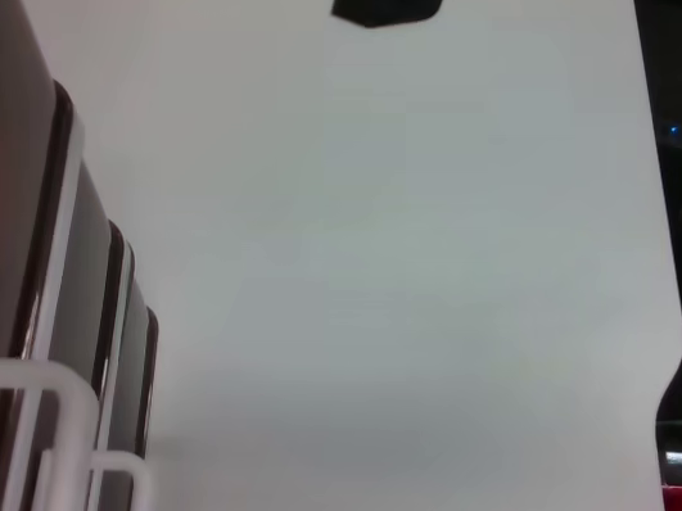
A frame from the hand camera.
foreground pick, pixel <244, 443> vs pixel <501, 236> ... pixel <244, 443>
pixel <427, 114> camera depth ... 20 inches
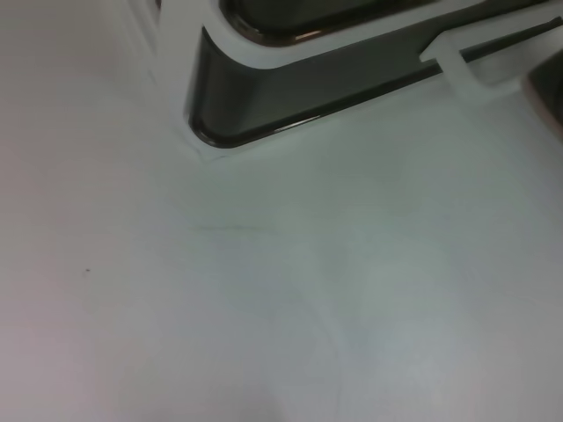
foreground pick, pixel <255, 59> vs pixel <18, 383> ... pixel <255, 59>
pixel <220, 97> camera depth ... 8 inches
